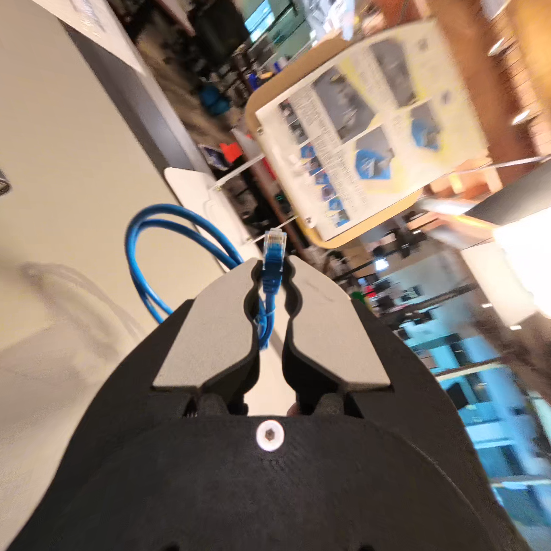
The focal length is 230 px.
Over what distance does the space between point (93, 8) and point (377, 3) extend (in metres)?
6.020

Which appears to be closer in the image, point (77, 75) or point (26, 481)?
point (26, 481)

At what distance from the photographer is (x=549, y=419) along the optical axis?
15.039 feet

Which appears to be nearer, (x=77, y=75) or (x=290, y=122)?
(x=77, y=75)

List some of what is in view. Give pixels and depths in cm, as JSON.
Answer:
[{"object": "white table", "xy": [59, 149], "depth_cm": 25.8}]

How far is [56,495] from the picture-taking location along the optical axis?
45 millimetres

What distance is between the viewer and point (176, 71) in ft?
10.181

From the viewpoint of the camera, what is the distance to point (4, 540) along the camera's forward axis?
0.418 feet

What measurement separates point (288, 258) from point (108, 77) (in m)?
0.504

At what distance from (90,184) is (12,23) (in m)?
0.222

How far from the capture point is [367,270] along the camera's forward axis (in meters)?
2.109

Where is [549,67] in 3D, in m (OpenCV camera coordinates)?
(2.541, -1.934, 2.145)

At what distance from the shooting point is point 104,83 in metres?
0.373

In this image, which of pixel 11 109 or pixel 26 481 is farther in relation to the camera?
pixel 11 109

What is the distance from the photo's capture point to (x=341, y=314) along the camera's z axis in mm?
87

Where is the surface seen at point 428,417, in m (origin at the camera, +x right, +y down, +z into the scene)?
(0.038, 0.035, 0.057)

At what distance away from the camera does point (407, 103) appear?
0.433m

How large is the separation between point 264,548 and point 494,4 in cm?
390.5
